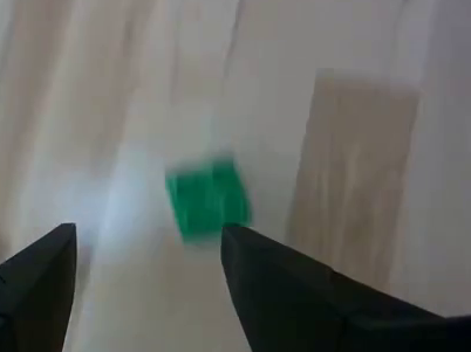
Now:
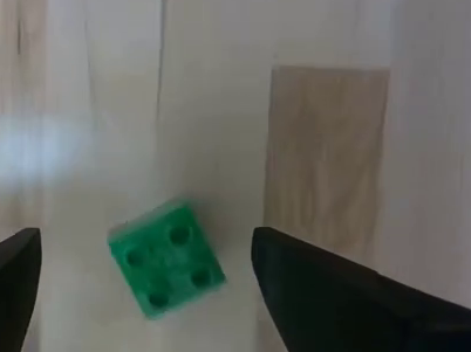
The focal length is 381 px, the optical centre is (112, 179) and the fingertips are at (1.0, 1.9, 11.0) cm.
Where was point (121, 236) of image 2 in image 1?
[176, 176]
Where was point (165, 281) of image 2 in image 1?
[203, 207]
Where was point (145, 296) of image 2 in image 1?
[185, 218]
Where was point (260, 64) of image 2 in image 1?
[306, 72]
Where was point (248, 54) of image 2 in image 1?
[298, 62]
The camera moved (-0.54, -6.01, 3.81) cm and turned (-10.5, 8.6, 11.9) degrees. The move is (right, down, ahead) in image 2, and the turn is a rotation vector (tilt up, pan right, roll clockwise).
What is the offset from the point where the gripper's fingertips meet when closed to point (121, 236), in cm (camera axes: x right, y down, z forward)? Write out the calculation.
Match in image 1: (176, 176)
Lens distortion: small
Corrected for the turn = (176, 176) rotated by (10.5, -8.6, -11.9) degrees = (110, 99)
Shift in y = 99 - 236 = -137 px
Pixels from centre = 99 - 179 = -80 px
Depth = (focal length * move down - pixels from centre * move ahead) / shift = (381 * (-6.01) - (-80) * 3.81) / (-137) = (-2289.81 - (-304.8)) / (-137) = -1985.01 / (-137) = 14.5 cm
Right of the camera = (x - centre x) * depth / focal length = (121 - 112) * 14.5 / 381 = 0.3 cm
Down from the camera = (y - centre y) * depth / focal length = (236 - 179) * 14.5 / 381 = 2.2 cm
Offset = (right, down, depth) - fingertips = (0.3, 2.2, 14.5) - (1.0, 1.9, 11.0) = (-0.7, 0.3, 3.5) cm
Would the fingertips close on that exact spot? no
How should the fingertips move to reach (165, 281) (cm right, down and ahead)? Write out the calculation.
Match in image 1: (203, 207)
Lens distortion: small
Corrected for the turn = (203, 207) rotated by (10.5, -8.6, -11.9) degrees = (141, 124)
Shift in y = 124 - 281 = -157 px
Pixels from centre = 124 - 179 = -55 px
Depth = (focal length * move down - pixels from centre * move ahead) / shift = (381 * (-6.01) - (-55) * 3.81) / (-157) = (-2289.81 - (-209.55)) / (-157) = -2080.26 / (-157) = 13.3 cm
Right of the camera = (x - centre x) * depth / focal length = (165 - 112) * 13.3 / 381 = 1.9 cm
Down from the camera = (y - centre y) * depth / focal length = (281 - 179) * 13.3 / 381 = 3.6 cm
Offset = (right, down, depth) - fingertips = (1.9, 3.6, 13.3) - (1.0, 1.9, 11.0) = (0.9, 1.7, 2.3) cm
Would the fingertips close on that exact spot? no
